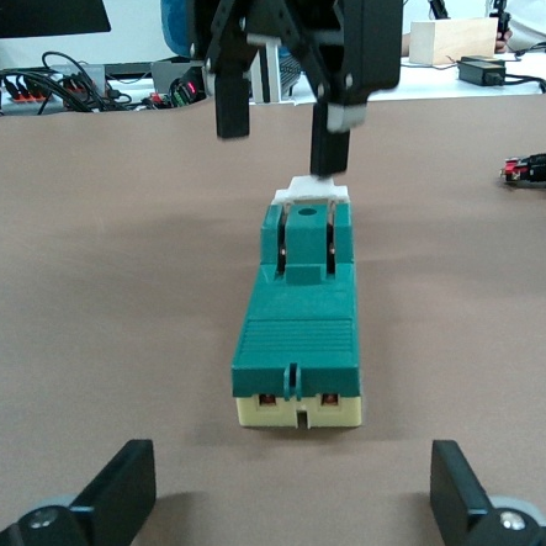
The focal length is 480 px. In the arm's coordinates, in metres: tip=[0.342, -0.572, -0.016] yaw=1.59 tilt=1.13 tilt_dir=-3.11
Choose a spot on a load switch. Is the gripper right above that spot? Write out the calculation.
Load switch: at (298, 318)
Going straight down, the gripper lands at: (293, 469)
Offset right in the picture ≈ 0.003 m
Offset up in the picture ≈ 0.040 m
Picture right, in the arm's axes = (cos(yaw), sin(yaw)) = (cos(1.59), sin(1.59)) = (-0.019, 1.000)
Picture up, in the arm's axes = (-sin(yaw), cos(yaw)) = (-1.000, -0.019)
Move = offset right × picture right + offset up × picture up = 0.003 × (-0.019, 1.000) + 0.040 × (-1.000, -0.019) = (-0.040, 0.002) m
New position = tip + move = (0.342, -0.572) + (-0.040, 0.002) = (0.302, -0.570) m
Length of the move = √((-0.040)² + 0.002²) = 0.040 m
Lined up (within 0.02 m)? 0.040 ≥ 0.02, so no
